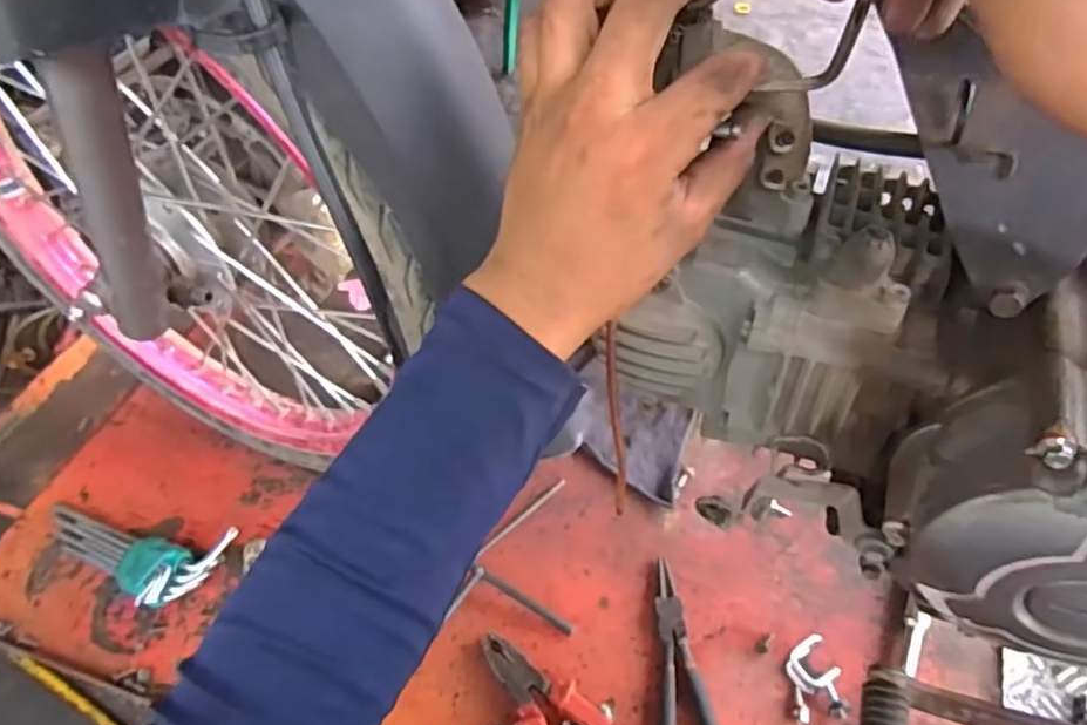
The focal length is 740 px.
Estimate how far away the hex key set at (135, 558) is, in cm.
69.1
